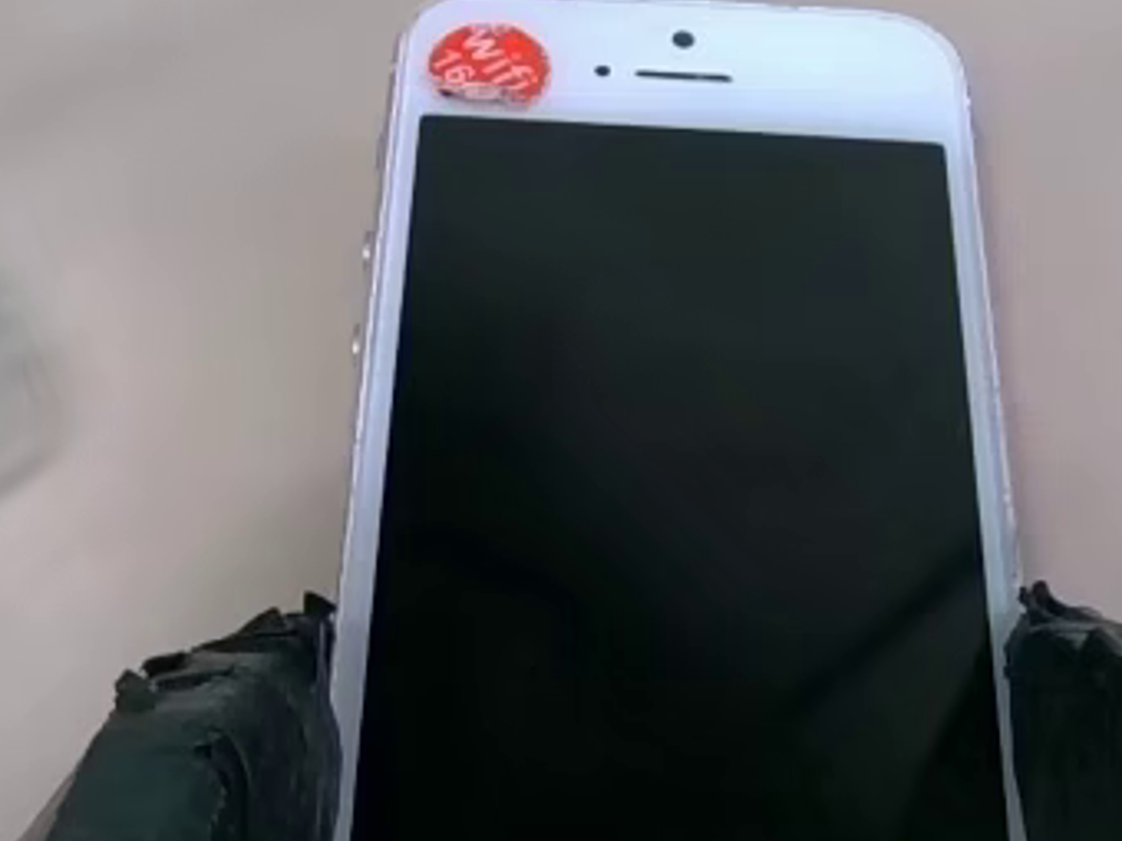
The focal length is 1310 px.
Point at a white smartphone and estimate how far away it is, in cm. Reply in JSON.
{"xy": [684, 628], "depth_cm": 10.2}
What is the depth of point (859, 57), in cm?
12.5
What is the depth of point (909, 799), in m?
0.096
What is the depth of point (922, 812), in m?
0.096
